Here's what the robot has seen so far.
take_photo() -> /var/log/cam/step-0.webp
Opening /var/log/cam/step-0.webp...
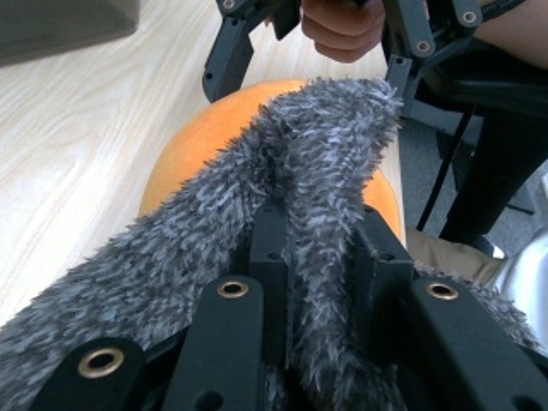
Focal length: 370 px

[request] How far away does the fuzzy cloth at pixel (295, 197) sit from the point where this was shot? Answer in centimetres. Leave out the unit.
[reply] 8.9
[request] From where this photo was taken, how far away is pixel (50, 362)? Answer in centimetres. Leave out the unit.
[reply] 7.0
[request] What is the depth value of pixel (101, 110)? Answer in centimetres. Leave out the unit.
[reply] 28.0
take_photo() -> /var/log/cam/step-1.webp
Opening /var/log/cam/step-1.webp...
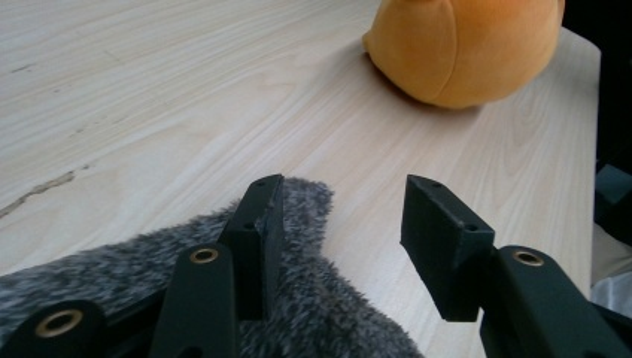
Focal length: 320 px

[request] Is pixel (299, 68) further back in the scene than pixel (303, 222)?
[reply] yes
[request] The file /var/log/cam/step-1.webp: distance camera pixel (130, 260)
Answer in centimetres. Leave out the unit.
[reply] 11.8
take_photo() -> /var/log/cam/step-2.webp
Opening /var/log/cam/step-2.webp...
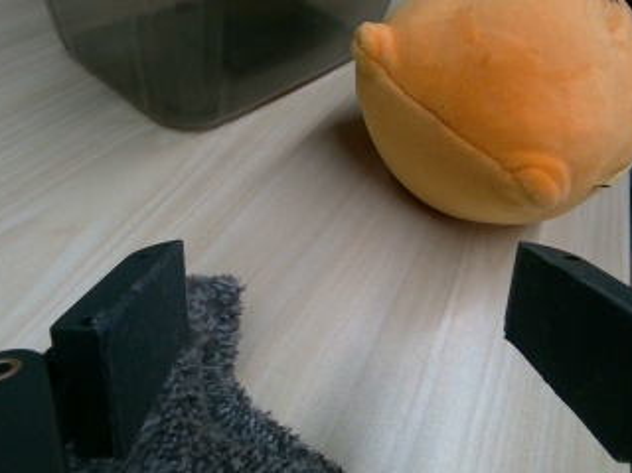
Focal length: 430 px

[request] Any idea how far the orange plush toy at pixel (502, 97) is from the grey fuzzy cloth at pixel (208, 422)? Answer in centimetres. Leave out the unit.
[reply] 15.1
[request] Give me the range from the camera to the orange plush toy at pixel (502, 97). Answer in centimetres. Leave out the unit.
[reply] 16.2
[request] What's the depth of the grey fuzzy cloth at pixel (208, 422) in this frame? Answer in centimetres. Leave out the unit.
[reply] 12.0
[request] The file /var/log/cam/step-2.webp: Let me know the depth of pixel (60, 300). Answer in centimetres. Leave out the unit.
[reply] 16.1
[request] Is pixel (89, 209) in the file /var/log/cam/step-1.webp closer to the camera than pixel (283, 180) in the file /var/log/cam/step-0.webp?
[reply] no
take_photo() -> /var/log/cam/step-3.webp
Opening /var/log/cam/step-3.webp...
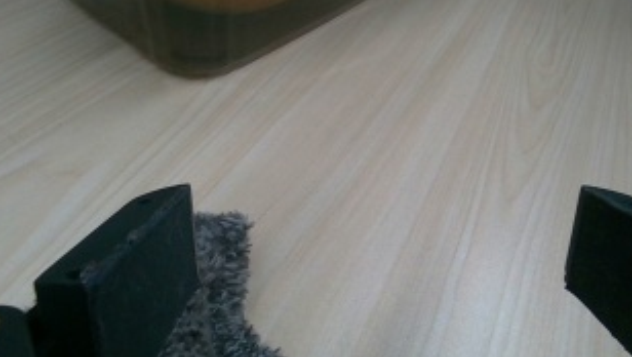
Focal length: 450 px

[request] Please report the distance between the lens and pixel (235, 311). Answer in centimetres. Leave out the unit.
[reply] 15.2
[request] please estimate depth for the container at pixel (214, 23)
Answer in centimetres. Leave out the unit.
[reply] 21.8
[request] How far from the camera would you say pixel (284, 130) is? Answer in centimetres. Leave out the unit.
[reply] 22.2
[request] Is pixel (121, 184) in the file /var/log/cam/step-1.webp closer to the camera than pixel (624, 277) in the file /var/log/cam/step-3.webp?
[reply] no
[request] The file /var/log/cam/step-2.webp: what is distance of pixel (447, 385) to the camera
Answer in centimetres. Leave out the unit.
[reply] 16.9
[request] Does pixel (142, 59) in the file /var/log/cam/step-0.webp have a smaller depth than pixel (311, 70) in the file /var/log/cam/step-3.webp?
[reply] no
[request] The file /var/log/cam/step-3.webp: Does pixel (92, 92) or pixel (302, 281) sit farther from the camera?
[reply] pixel (92, 92)
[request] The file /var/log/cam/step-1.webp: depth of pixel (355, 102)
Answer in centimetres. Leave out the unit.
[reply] 24.6
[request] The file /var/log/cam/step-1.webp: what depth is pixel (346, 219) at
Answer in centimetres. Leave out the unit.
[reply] 18.2
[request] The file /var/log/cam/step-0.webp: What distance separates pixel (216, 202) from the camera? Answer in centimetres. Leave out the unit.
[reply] 9.1
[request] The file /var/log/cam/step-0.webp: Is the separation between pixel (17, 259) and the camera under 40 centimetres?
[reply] yes
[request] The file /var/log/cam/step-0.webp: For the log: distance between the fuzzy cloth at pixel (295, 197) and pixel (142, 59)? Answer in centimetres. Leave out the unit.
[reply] 30.0
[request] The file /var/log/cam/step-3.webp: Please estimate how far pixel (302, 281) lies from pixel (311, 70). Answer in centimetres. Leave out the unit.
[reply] 13.1
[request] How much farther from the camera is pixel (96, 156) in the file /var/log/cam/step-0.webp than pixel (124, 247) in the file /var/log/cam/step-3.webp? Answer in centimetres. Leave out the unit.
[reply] 18.1
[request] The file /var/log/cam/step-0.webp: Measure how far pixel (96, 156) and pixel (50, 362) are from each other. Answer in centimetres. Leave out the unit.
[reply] 20.7
